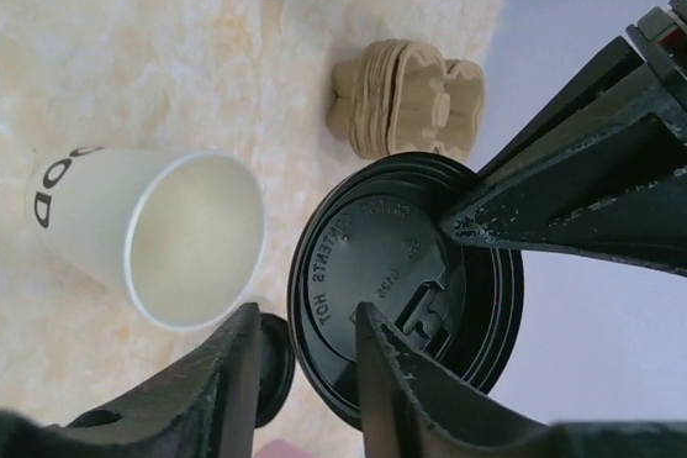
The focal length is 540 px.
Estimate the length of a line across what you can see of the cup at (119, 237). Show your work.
True size ≈ 11.9 cm
Endpoints: (38, 235), (263, 243)
Apparent size = √((263 - 38)² + (243 - 235)²) = 225 px
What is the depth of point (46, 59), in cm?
28.1
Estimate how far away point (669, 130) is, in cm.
13.3
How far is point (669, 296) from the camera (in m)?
0.659
